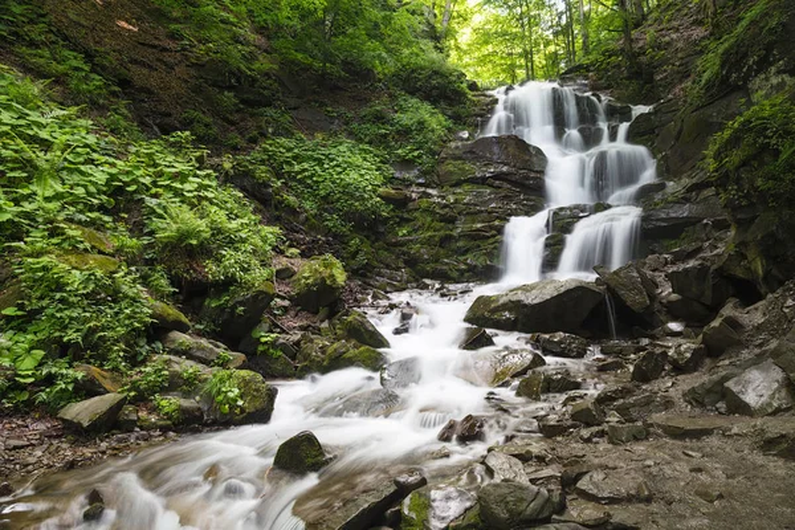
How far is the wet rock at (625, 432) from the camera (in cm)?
377.7
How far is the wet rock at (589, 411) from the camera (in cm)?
430.9
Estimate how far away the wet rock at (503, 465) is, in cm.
342.0
